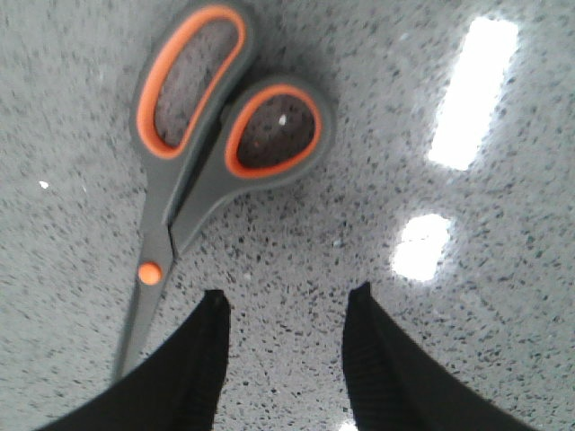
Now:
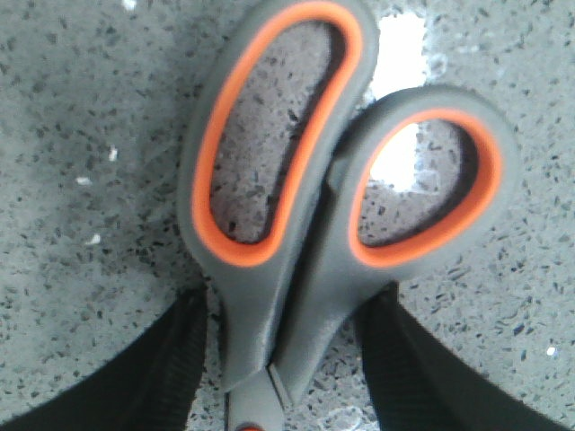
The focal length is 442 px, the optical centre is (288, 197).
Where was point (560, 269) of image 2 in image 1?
[367, 207]
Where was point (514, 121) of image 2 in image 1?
[345, 102]
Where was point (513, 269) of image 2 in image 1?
[336, 200]
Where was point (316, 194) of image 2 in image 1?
[211, 123]
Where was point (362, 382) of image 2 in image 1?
[231, 254]
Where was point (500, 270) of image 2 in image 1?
[327, 199]
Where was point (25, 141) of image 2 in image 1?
[53, 59]
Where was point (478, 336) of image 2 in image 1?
[308, 240]
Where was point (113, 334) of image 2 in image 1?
[85, 188]
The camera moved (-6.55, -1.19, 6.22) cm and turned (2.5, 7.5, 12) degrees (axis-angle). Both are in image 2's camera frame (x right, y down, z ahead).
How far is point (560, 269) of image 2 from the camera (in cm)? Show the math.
In image 1: (367, 207)
Lens distortion: small
Corrected for the turn = (367, 207) rotated by (-2.5, -7.5, -12) degrees = (311, 215)
Disparity in x = 311 - 560 = -249 px
Pixels from centre = 311 - 288 = 23 px
Depth = (focal length * move right - pixels from centre * move ahead) / disparity = (442 * (-6.55) - 23 * 6.22) / (-249) = (-2895.1 - 143.06) / (-249) = -3038.16 / (-249) = 12.2 cm
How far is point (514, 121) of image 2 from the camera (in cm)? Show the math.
In image 1: (345, 102)
Lens distortion: small
Corrected for the turn = (345, 102) rotated by (-2.5, -7.5, -12) degrees = (268, 119)
Disparity in x = 268 - 514 = -246 px
Pixels from centre = 268 - 288 = -20 px
Depth = (focal length * move right - pixels from centre * move ahead) / disparity = (442 * (-6.55) - (-20) * 6.22) / (-246) = (-2895.1 - (-124.4)) / (-246) = -2770.7 / (-246) = 11.3 cm
